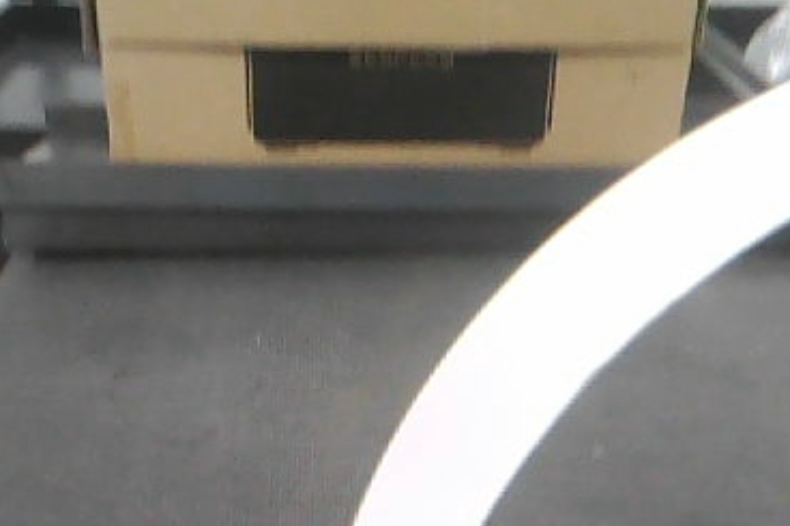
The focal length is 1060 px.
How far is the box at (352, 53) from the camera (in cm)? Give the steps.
Real span ≈ 46.4 cm
Edge pixels: (101, 53), (690, 53)
Span in pixels = 690 − 101 = 589 px
Distance = focal length × real span ÷ span in pixels = 1060 × 46.4 ÷ 589 = 83.5 cm
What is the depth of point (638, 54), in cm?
84.9
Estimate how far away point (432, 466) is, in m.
0.093
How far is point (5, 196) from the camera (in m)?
0.856
